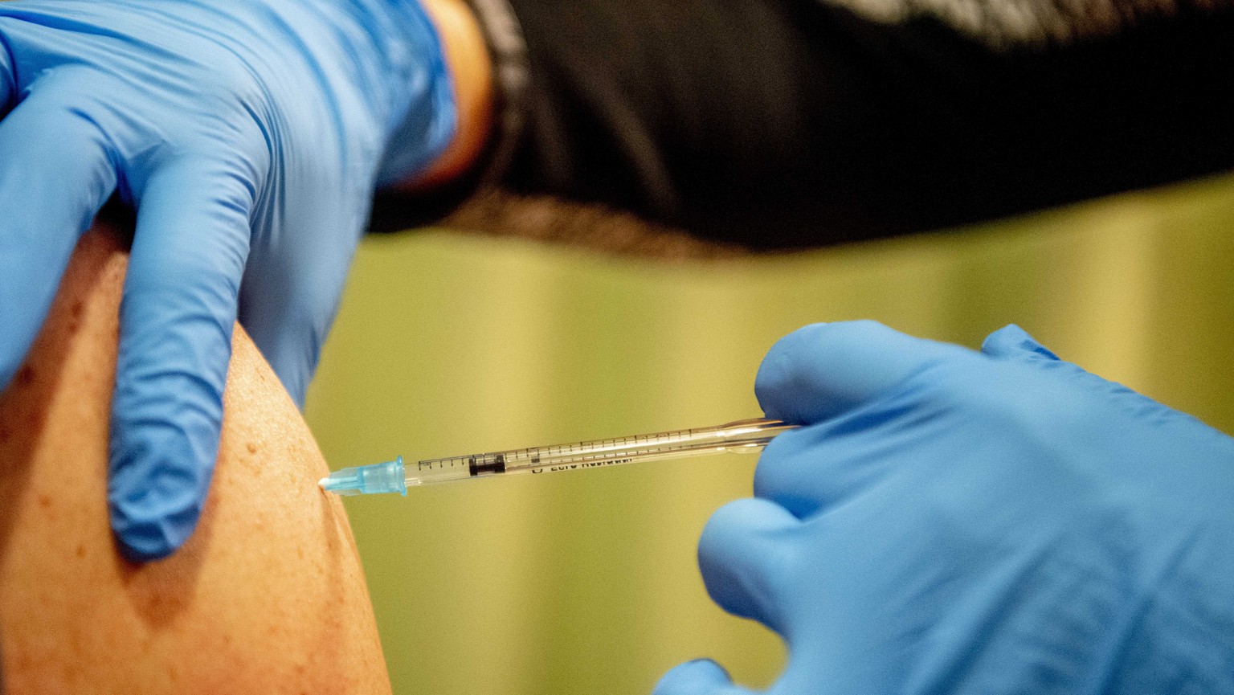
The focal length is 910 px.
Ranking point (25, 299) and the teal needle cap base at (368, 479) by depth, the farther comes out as the teal needle cap base at (368, 479).
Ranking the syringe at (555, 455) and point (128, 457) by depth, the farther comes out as the syringe at (555, 455).
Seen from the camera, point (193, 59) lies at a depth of 20 centimetres.
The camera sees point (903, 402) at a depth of 17 centimetres.
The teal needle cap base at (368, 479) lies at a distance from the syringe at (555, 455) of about 4 centimetres.
